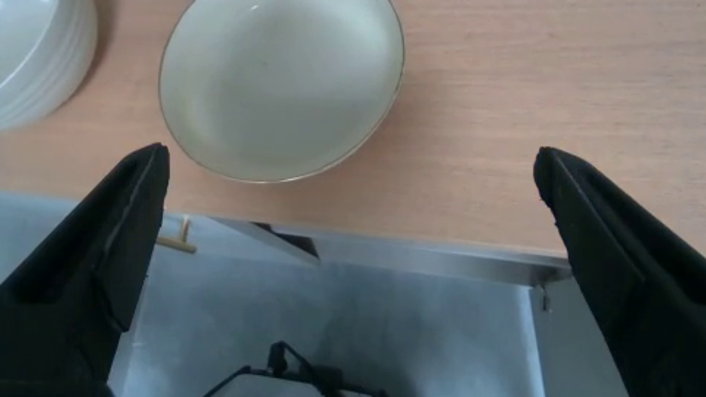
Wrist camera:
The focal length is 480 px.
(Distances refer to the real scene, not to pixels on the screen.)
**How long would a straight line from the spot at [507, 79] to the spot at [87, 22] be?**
about 24.7 centimeters

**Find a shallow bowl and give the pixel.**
[280, 68]

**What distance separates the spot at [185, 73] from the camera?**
about 28.4 centimeters

